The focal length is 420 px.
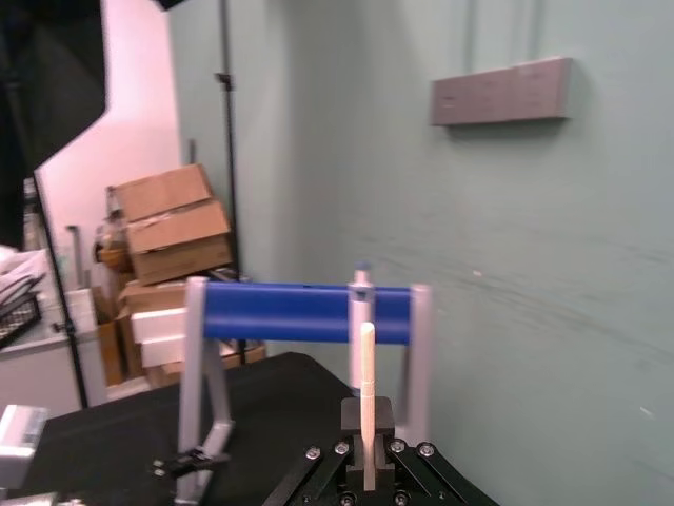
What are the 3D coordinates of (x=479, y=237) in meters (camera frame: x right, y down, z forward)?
(0.273, -0.043, 0.816)

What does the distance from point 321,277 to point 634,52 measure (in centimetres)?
95.9

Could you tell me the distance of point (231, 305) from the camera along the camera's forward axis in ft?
1.668

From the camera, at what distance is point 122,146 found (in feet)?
7.660

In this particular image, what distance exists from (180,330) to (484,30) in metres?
1.515

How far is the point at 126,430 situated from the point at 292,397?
0.881 ft

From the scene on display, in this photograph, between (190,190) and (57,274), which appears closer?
(57,274)

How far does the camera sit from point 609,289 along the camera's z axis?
63.3cm

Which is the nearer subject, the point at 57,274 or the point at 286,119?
the point at 57,274

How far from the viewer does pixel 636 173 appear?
0.582 meters

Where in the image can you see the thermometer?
[368,381]

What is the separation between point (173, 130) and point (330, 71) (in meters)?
1.653

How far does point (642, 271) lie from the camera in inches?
23.33

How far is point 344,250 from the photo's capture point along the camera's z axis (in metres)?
1.206

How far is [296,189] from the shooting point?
138.4cm

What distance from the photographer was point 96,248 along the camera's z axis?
6.972 ft

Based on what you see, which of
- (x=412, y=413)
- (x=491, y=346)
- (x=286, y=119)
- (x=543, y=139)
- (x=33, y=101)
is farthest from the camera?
(x=286, y=119)

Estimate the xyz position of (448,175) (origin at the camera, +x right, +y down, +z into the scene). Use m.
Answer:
(0.221, -0.174, 0.856)
